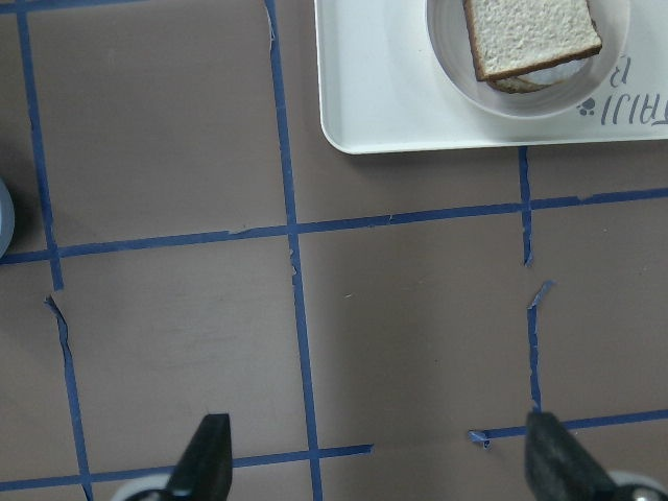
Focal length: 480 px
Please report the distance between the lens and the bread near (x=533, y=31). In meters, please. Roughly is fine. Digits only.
0.44

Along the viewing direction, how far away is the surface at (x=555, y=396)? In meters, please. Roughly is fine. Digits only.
0.51

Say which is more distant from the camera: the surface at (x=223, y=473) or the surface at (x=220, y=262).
surface at (x=220, y=262)

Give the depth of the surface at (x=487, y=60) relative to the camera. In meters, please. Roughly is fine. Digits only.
0.45

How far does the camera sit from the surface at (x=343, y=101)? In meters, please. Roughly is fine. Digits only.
0.48

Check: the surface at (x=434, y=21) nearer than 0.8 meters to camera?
Yes.

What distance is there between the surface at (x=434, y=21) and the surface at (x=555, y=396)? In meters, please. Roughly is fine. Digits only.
0.40

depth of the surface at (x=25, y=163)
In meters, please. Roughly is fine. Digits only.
0.47

